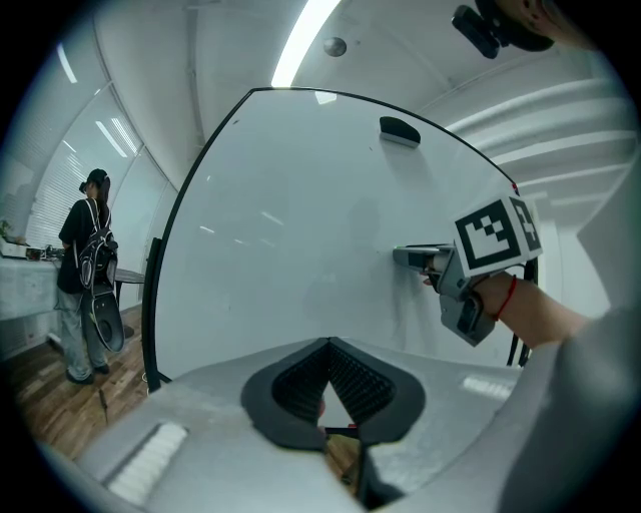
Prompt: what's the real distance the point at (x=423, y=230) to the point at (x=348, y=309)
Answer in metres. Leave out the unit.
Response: 0.224

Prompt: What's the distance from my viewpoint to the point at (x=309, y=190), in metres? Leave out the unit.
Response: 0.276

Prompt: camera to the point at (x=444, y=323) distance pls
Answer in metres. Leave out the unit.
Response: 0.164

